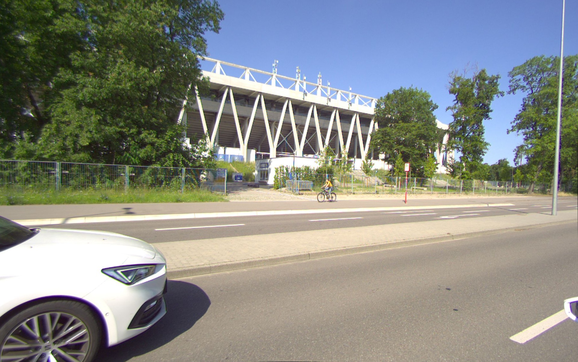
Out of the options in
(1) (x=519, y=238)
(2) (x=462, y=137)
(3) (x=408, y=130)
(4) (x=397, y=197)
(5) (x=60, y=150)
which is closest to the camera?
(1) (x=519, y=238)

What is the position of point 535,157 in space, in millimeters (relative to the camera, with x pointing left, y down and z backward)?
(-38297, -3854, -46447)

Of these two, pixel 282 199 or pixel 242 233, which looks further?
pixel 282 199

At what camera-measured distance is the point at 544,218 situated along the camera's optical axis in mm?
12465

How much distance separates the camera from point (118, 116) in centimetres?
2036

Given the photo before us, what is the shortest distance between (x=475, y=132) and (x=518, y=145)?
6.97m

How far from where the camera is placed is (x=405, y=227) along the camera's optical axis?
937 centimetres

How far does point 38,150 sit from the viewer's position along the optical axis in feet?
57.5

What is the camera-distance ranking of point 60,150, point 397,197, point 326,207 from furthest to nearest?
point 397,197 → point 60,150 → point 326,207

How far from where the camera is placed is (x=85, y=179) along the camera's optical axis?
1946 centimetres

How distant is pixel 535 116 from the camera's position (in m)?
45.4

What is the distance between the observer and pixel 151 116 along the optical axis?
20913 mm

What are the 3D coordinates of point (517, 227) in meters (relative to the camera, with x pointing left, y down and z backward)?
(-7.98, 1.49, -10.46)

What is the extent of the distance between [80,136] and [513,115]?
61161mm

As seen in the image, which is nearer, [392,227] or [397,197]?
[392,227]

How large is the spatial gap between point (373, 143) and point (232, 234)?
49922mm

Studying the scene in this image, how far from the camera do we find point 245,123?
259ft

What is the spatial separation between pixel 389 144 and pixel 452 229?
47824 mm

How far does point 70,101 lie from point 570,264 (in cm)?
2511

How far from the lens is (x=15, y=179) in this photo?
1762cm

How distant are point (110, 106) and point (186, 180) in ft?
22.6

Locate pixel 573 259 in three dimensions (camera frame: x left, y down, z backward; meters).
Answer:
(-5.93, 1.54, -6.24)

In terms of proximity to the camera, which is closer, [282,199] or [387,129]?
[282,199]
